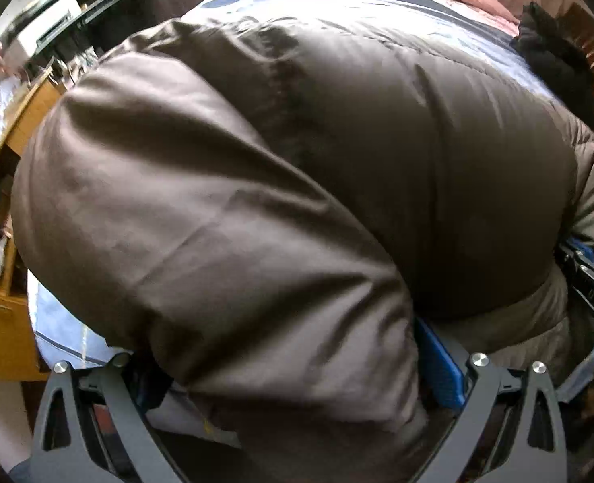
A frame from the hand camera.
[request] At what distance from the camera does the surface at [335, 218] appear?
[reply] 0.077 m
[request] How far is the surface at [155, 297] from me, looking through this camera?
[reply] 0.055 m
[request] Along the viewing direction, how far away is the surface at [171, 301]?
[reply] 0.056 m
[request] Range to the surface at [124, 141]?
[reply] 0.062 m
[request] Checking: how far is the surface at [282, 185] from the surface at [155, 297]?
[reply] 0.049 m
